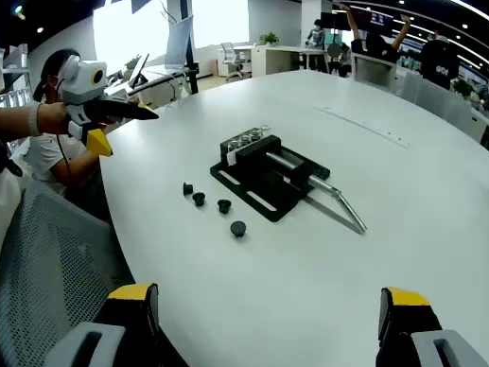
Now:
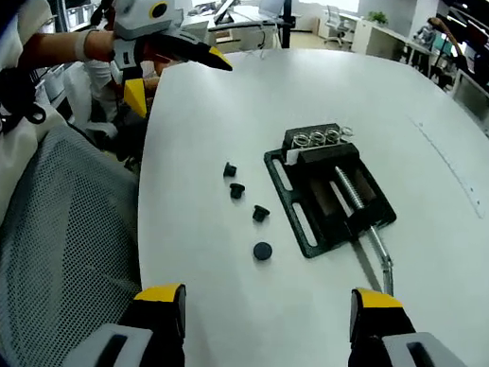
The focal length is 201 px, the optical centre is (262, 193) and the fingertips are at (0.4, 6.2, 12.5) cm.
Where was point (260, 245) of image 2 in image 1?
[235, 224]
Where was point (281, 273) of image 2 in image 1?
[258, 240]
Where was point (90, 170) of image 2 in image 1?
[69, 220]
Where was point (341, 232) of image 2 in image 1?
[292, 194]
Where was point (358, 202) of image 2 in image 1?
[293, 166]
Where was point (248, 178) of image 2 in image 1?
[204, 187]
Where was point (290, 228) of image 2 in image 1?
[251, 207]
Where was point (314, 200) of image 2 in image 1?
[261, 181]
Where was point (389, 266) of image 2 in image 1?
[338, 194]
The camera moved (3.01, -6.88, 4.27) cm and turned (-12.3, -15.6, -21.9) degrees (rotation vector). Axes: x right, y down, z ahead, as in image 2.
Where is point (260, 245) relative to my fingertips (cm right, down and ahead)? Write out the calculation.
Match in image 1: (235, 224)
Lens distortion: small
Corrected for the turn = (235, 224) rotated by (12.3, 15.6, 21.9) degrees = (288, 180)
Disparity in y = 180 - 245 = -65 px
Pixels from centre = 180 - 193 = -13 px
Depth = (focal length · move down - pixels from centre · move ahead) / disparity = (201 · (-6.88) - (-13) · 4.27) / (-65) = (-1382.88 - (-55.51)) / (-65) = -1327.37 / (-65) = 20.4 cm
Right of the camera ≈ -0.3 cm
Down from the camera ≈ 5.4 cm
From the fingertips = (right, down, depth) - fingertips = (-0.3, 5.4, 20.4) - (0.4, 6.2, 12.5) = (-0.7, -0.8, 7.9) cm
Between the fingers? no
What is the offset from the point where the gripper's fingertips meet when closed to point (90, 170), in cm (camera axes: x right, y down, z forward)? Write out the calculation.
Match in image 1: (69, 220)
Lens distortion: too large to triangulate
Estimated depth ≈ 19.1 cm
Right of the camera ≈ -22.8 cm
Down from the camera ≈ -3.1 cm
From the fingertips = (right, down, depth) - fingertips = (-22.8, -3.1, 19.1) - (0.4, 6.2, 12.5) = (-23.2, -9.3, 6.6) cm
Between the fingers? no
